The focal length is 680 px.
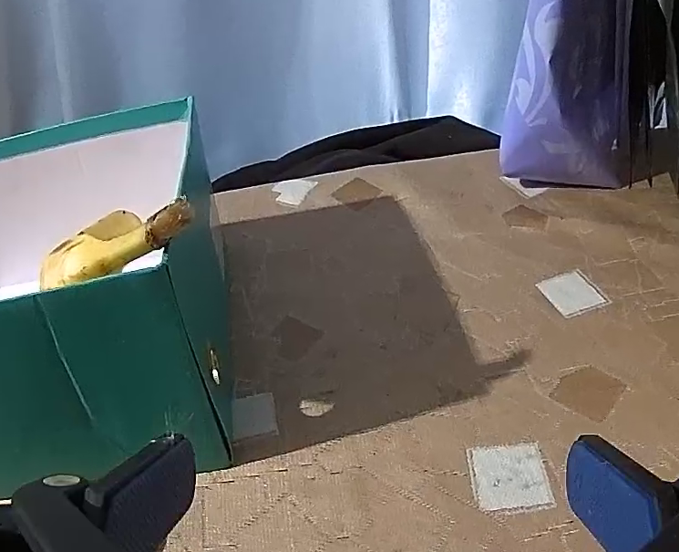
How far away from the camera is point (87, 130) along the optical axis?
0.42m

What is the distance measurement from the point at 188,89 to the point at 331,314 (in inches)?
12.64

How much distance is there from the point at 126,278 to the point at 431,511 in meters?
0.16

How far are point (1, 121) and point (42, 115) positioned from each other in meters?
0.04

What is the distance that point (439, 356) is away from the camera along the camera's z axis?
0.35 m

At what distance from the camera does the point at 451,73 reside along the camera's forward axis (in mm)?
639

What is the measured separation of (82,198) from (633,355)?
359 millimetres

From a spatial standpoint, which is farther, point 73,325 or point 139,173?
point 139,173

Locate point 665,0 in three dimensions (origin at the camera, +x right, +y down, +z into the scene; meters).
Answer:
(0.145, -0.125, 0.263)

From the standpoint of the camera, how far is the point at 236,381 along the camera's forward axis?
1.169 feet

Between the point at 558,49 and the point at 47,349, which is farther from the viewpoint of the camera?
the point at 558,49

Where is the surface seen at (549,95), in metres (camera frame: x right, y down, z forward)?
(0.139, -0.121, 0.428)

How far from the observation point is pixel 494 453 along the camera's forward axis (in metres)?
0.29

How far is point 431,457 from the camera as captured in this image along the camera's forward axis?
29.8 cm

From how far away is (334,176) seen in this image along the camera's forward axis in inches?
21.42

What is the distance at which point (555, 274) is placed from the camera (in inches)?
15.82

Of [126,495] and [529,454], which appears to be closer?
[126,495]

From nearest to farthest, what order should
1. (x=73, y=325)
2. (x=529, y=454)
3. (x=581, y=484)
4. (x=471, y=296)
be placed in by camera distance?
(x=581, y=484), (x=73, y=325), (x=529, y=454), (x=471, y=296)

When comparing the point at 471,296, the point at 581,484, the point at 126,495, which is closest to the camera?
the point at 126,495

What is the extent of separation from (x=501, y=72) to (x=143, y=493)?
1.998 feet

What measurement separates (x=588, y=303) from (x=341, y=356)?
145 millimetres

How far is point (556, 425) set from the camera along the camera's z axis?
11.93 inches

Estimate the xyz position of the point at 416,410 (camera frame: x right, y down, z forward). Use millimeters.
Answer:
(37, 65, 323)
